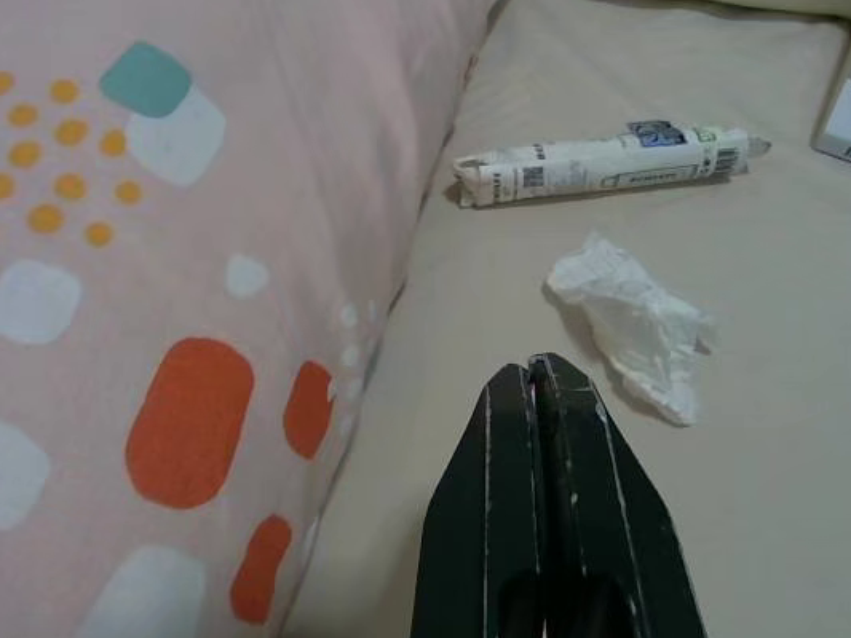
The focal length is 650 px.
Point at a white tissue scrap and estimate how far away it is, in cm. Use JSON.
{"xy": [647, 330], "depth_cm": 24.1}
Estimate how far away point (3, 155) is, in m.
0.152
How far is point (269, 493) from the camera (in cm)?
15.7
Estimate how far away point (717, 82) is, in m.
0.353
